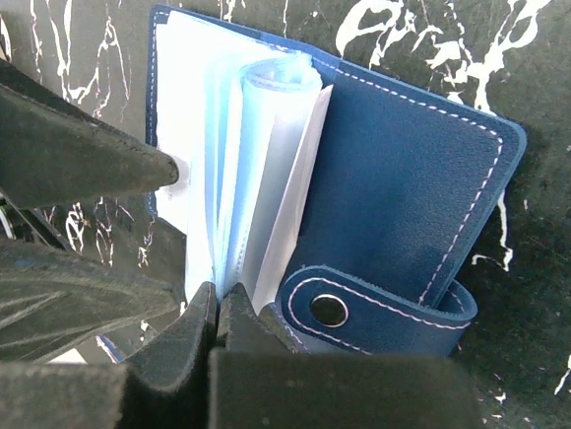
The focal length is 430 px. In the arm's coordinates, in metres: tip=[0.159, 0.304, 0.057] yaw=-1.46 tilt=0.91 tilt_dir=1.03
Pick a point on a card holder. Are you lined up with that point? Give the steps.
Card holder: at (418, 159)
Going straight down, the gripper lands at: (298, 255)
Offset right in the image ≈ 0.050 m
Offset up in the image ≈ 0.048 m
Image right, in the arm's axes = (cos(yaw), sin(yaw)) = (cos(-1.46), sin(-1.46)) = (0.111, -0.994)
Image up, in the arm's axes = (-sin(yaw), cos(yaw)) = (0.994, 0.111)
Move = offset right × image right + offset up × image up = 0.050 × (0.111, -0.994) + 0.048 × (0.994, 0.111) = (0.053, -0.044) m
Goal = tip + move = (0.159, 0.304) + (0.053, -0.044) = (0.212, 0.260) m
Distance to move = √(0.053² + (-0.044)²) = 0.069 m
Lined up (within 0.02 m)? 0.069 ≥ 0.02, so no
